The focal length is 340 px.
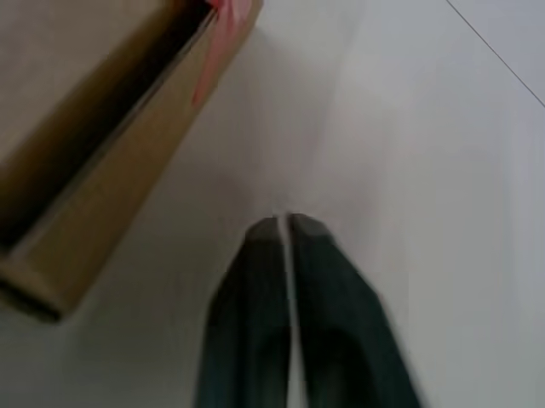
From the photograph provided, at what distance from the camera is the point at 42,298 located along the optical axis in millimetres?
69

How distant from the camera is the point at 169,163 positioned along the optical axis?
110 mm

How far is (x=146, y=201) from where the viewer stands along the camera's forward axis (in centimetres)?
9.5

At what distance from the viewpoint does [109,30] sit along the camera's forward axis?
61 millimetres

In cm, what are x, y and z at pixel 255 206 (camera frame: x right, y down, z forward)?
(-0.3, 0.2, 12.1)

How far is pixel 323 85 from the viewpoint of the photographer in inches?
6.81

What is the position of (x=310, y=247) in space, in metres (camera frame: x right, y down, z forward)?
(0.010, 0.010, 0.073)

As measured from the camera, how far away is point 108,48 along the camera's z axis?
0.199 ft

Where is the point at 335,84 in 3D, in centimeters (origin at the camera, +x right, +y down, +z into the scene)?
(3.7, -6.2, 17.7)

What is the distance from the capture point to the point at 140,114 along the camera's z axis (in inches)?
2.61

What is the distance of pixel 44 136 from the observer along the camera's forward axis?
0.058 meters

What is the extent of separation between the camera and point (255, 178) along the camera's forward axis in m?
0.128
